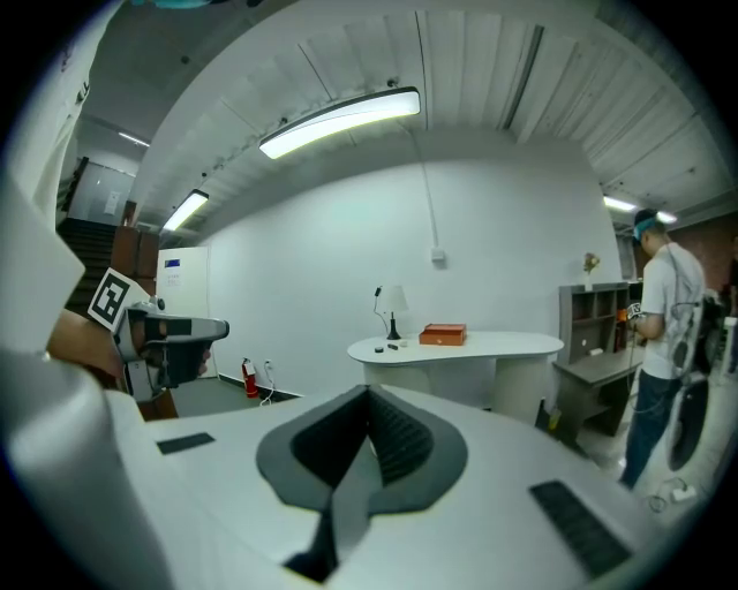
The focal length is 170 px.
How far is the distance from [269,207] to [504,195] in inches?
92.36

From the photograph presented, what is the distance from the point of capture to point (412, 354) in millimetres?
829

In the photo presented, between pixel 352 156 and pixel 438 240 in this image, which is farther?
pixel 352 156

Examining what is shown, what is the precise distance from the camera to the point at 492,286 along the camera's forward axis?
3.760ft

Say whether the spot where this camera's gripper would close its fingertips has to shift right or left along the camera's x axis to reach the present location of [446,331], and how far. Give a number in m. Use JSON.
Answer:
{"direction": "right", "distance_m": 0.468}

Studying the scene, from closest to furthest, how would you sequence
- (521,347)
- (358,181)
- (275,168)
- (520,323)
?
(521,347)
(520,323)
(358,181)
(275,168)

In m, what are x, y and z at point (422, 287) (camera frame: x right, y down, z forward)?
(0.388, -0.066, 1.286)

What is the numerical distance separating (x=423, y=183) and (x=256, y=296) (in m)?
2.012

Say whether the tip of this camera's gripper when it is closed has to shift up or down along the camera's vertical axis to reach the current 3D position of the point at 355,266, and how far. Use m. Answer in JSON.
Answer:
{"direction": "up", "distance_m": 0.297}

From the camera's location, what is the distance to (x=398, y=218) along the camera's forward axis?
1331mm

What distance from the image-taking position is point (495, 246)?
3.732 feet

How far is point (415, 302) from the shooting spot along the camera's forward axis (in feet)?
4.263

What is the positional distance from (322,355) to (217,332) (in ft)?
4.781

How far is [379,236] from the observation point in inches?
53.98

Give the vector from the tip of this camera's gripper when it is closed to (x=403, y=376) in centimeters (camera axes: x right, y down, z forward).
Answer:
(16.5, 35.1, 71.6)

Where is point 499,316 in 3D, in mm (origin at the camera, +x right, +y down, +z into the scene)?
(964, 152, 1130)

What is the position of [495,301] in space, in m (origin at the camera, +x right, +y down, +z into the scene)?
(0.925, 0.039, 1.141)

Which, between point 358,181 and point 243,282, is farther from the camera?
point 243,282

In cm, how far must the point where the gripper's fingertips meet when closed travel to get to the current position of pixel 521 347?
95.8

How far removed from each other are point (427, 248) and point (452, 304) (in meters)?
0.470

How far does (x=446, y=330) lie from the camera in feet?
3.302

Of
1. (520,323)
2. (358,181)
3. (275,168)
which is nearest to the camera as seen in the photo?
(520,323)

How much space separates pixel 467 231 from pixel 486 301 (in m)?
0.553

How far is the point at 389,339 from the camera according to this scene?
116.7 cm

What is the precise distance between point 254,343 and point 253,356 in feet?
0.553

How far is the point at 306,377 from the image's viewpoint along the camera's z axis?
5.116 ft

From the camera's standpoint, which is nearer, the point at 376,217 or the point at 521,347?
the point at 521,347
